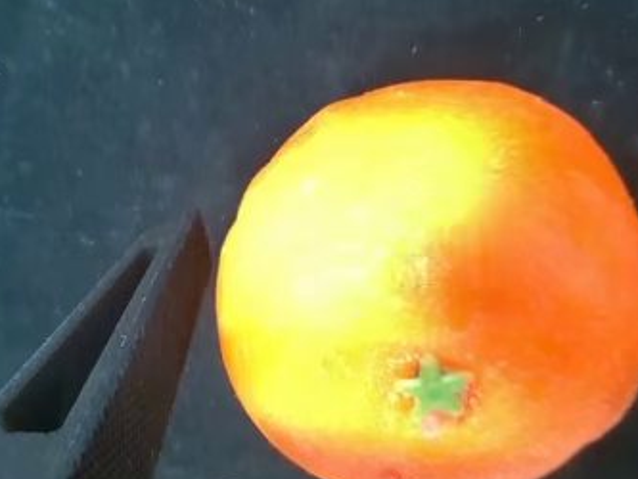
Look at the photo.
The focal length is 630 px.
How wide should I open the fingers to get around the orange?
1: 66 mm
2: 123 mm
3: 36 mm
1

